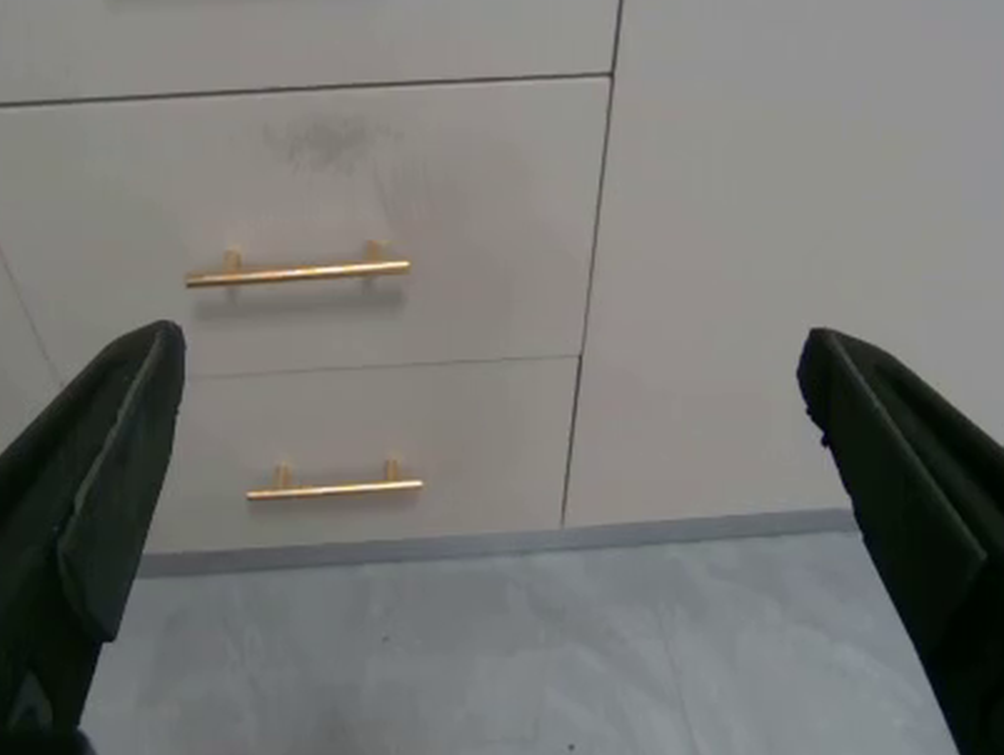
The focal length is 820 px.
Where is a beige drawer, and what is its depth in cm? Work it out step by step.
Location: (128, 186)
Endpoints: (2, 246), (593, 217)
Size in pixels = √((593 - 2)² + (246 - 217)²) = 592 px
Real size ≈ 41.8 cm
Depth = focal length × real size / size in pixels = 820 × 41.8 / 592 = 57.9 cm
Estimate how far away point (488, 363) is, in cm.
68.7
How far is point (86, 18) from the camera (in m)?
0.47
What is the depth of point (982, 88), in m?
0.55
